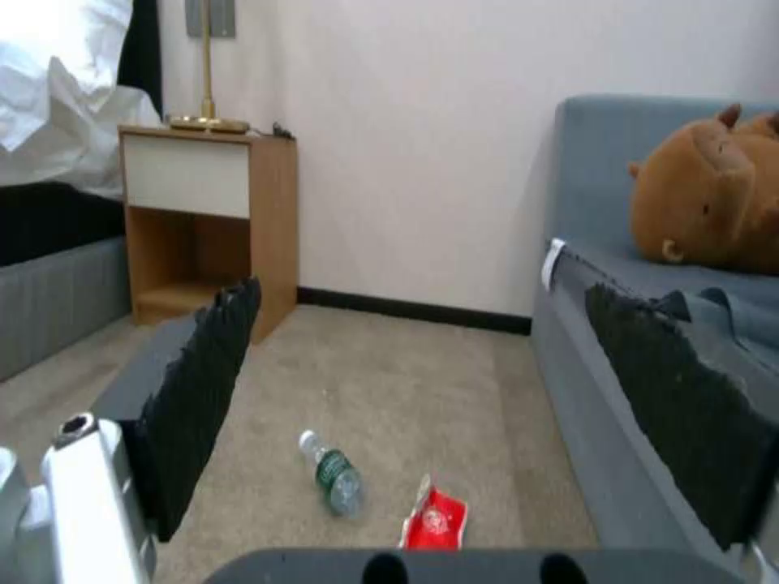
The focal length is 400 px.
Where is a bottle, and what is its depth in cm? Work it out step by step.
Location: (334, 479)
Endpoints: (316, 433), (354, 512)
Size in the image = sqrt((354 - 316)^2 + (512 - 433)^2) = 88 px
Real size: about 15.3 cm
Distance from the camera = focal length * real size / size in the image = 400 * 15.3 / 88 = 69.5 cm
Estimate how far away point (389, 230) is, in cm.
136.6
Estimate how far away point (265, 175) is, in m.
1.147
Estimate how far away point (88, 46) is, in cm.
113.3
